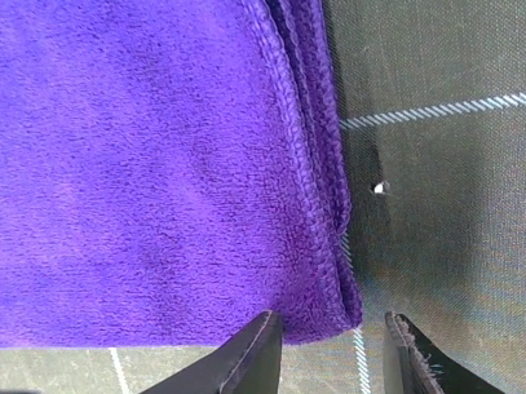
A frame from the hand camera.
Quick one: fingertip distance to the purple towel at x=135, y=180?
3.0 in

